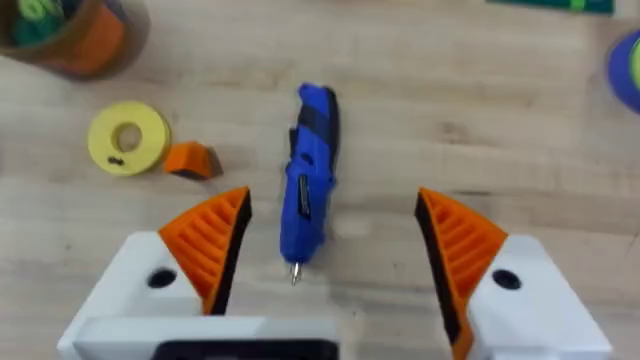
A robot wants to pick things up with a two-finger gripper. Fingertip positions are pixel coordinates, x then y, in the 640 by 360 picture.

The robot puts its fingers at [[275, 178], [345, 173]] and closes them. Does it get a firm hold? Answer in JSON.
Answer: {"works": true}

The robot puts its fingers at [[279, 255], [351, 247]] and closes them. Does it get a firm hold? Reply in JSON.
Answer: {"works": false, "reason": "off_balance"}

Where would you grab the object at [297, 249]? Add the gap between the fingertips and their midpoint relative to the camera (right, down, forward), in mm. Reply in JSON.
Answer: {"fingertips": [[278, 171], [343, 176]], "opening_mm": 76, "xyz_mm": [-15, 0, 419]}

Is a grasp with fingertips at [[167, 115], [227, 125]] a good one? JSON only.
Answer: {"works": false, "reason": "misses"}

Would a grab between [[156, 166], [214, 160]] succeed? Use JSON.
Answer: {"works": true}

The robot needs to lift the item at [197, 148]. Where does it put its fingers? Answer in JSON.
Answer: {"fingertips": [[154, 155], [217, 164]]}

